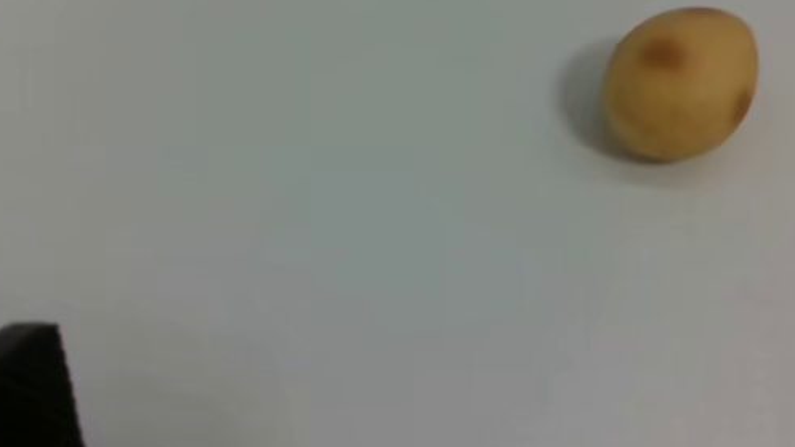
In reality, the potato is 0.058 m wide.
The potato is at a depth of 0.373 m.
